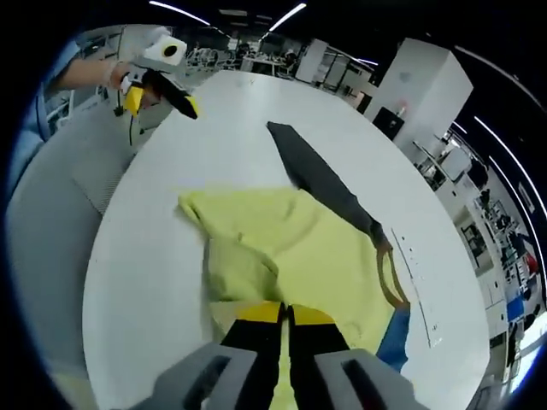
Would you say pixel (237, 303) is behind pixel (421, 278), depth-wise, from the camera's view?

No.

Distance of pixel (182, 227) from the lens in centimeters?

Its depth is about 22.0 cm.

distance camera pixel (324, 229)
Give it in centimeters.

About 28.3 cm from the camera.

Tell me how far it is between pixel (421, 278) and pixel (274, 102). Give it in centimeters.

About 79.3 cm apart.

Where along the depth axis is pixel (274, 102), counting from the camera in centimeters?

About 64.8 cm from the camera.

